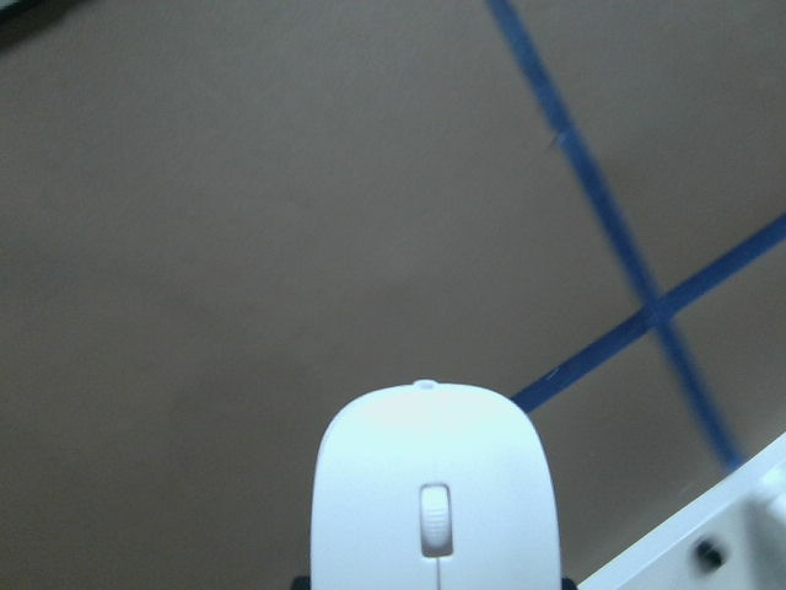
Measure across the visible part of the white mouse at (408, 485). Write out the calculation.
Real size ≈ 5.2 cm
Edges: (315, 485), (550, 485)
Size in the image = 550 - 315 = 235 px
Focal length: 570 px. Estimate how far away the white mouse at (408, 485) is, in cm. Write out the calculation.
Distance from the camera = focal length · real size / size in the image = 570 · 5.2 / 235 = 12.6 cm
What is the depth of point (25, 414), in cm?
20.3
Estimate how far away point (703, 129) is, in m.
0.243
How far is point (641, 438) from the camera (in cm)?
24.5
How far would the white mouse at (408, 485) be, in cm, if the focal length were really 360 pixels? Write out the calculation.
Distance from the camera = focal length · real size / size in the image = 360 · 5.2 / 235 = 8.0 cm
